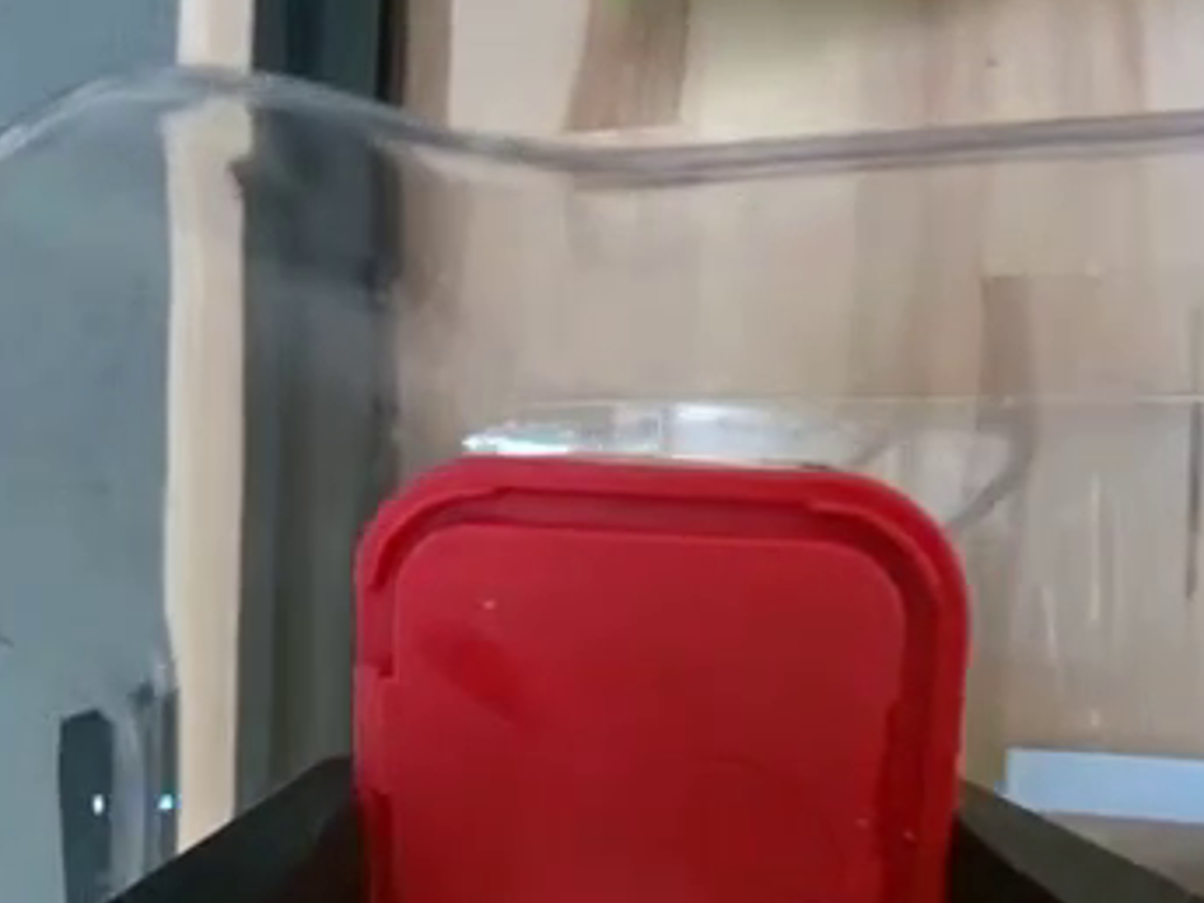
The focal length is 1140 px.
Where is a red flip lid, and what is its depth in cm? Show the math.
Pixel: (663, 726)
Opposite edges: (362, 838), (947, 849)
Apparent span = √((947 - 362)² + (849 - 838)²) = 585 px
Actual span ≈ 4.6 cm
Depth = focal length · actual span / apparent span = 1140 · 4.6 / 585 = 9.0 cm
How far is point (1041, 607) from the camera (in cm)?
17.1
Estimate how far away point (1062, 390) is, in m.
0.171
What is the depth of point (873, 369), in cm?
17.8
